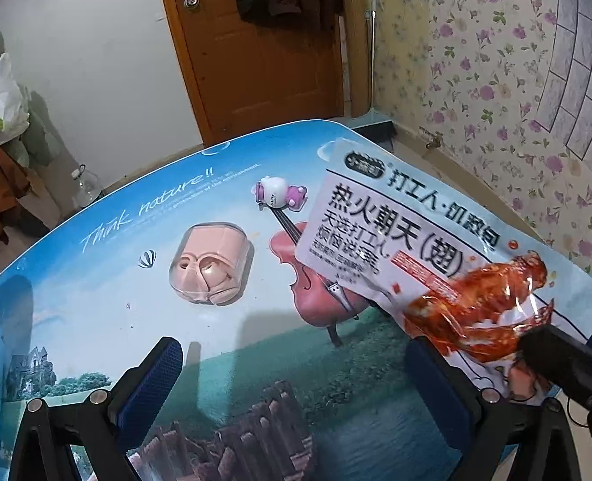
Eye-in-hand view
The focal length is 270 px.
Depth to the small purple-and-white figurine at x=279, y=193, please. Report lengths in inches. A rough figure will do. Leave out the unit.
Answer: 7
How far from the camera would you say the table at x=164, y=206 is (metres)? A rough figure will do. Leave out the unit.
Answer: 0.21
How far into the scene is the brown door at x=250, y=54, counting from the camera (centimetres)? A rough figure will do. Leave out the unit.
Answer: 110
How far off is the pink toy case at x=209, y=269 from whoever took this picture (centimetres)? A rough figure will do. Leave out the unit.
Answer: 12
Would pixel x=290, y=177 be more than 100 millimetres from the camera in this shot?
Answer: yes
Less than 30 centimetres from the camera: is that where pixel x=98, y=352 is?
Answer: yes
